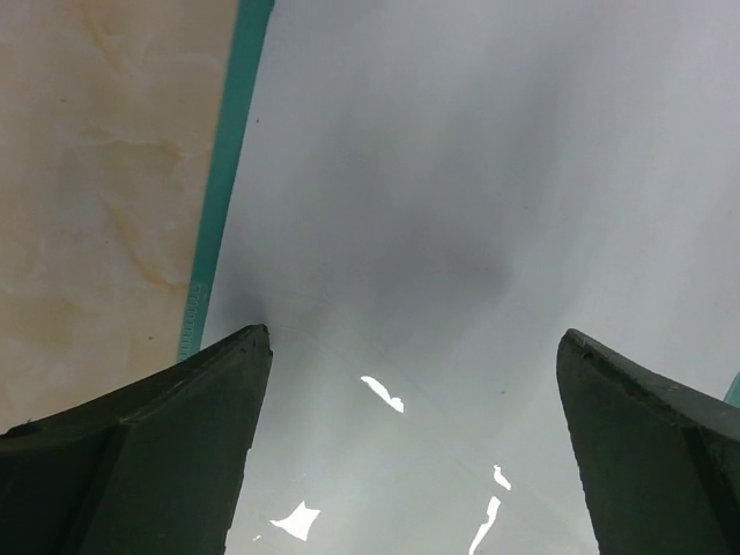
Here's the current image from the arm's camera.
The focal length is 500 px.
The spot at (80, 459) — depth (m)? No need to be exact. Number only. 0.07
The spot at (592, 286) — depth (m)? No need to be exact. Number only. 0.18
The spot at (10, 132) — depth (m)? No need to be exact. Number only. 0.13
